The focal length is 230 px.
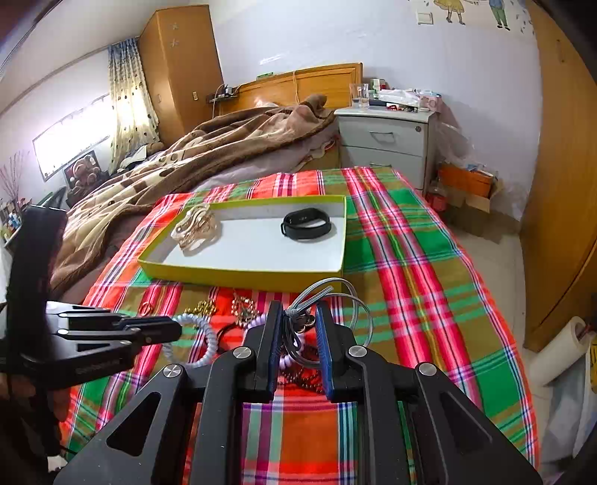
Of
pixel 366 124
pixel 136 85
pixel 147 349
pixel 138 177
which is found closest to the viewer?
pixel 147 349

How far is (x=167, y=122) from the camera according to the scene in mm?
1803

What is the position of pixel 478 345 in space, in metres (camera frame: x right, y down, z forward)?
(0.164, 0.086, 0.146)

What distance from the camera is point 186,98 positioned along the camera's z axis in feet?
5.176

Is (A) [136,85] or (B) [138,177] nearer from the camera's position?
(B) [138,177]

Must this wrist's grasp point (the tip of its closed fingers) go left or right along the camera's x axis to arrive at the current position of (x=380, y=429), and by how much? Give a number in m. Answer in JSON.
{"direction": "right", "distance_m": 0.020}

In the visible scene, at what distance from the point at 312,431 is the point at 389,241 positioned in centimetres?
22.5

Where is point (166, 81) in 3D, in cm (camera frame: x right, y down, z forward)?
(-118.5, -153.4, 141.0)

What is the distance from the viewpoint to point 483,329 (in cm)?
15.5

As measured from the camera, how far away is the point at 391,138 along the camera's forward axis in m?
0.776

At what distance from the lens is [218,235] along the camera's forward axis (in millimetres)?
339

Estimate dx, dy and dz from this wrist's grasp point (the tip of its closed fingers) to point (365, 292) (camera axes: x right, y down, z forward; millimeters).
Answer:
(68, 6, 92)

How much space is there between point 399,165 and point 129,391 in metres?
1.016

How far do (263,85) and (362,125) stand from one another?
1.095 metres

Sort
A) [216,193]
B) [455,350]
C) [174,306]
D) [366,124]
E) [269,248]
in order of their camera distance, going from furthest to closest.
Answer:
[366,124] > [216,193] > [269,248] > [174,306] > [455,350]

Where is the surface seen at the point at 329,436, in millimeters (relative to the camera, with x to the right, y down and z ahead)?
(23, 132, 122)

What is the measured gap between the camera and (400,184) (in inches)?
15.08

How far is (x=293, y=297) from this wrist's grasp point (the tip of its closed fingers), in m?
0.100

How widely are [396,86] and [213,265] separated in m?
1.343

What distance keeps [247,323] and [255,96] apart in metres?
1.865

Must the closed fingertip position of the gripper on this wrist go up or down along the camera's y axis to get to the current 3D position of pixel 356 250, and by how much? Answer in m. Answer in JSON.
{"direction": "up", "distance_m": 0.036}

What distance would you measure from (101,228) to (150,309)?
0.630 metres

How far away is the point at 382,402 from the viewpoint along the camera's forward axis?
50mm

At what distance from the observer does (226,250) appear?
0.996ft

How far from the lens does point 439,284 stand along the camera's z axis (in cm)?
20.6

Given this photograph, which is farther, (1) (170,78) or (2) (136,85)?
(2) (136,85)
